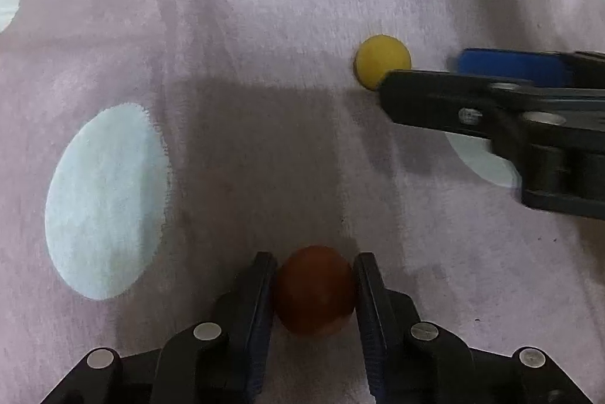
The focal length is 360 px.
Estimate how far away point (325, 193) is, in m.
0.143
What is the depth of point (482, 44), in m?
0.190
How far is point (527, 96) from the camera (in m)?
0.079
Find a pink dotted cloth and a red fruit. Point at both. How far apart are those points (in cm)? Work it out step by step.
Pink dotted cloth: pixel (259, 133), depth ≈ 14.5 cm
Red fruit: pixel (313, 297), depth ≈ 10.5 cm
Offset in the image plane ≈ 5.8 cm
Depth offset = 14.5 − 10.5 = 4.0 cm
Total distance = √(offset in the image plane² + depth offset²) = √(5.8² + 4.0²) = 7.0 cm
